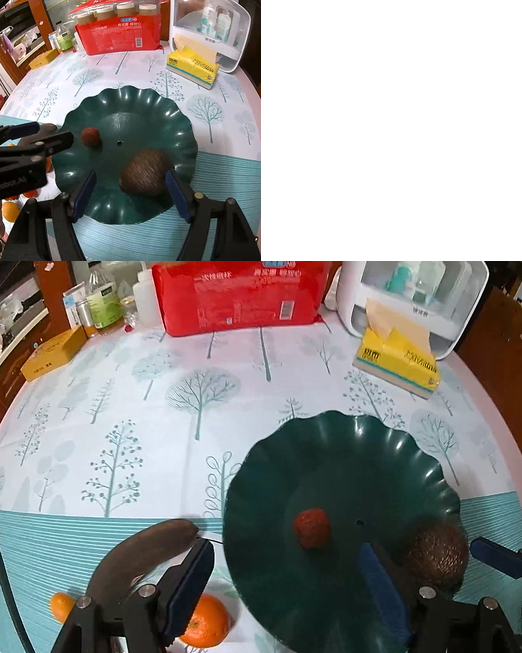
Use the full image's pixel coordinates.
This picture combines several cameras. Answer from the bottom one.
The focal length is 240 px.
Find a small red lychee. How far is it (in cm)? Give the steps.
Pixel: (312, 528)
Edges: (308, 509), (317, 548)
Size in pixels = √((317 − 308)² + (548 − 509)²) = 40 px
True size ≈ 3.2 cm
Distance = focal length × true size ÷ size in pixels = 240 × 3.2 ÷ 40 = 19.2 cm
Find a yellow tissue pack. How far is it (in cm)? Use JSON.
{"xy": [400, 364], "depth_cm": 29.8}
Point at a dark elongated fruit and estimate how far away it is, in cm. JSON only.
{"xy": [141, 556], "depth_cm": 16.1}
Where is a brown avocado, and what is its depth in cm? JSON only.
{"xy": [435, 556], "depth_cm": 15.4}
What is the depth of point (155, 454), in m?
0.23
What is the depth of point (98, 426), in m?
0.24
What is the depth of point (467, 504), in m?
0.25
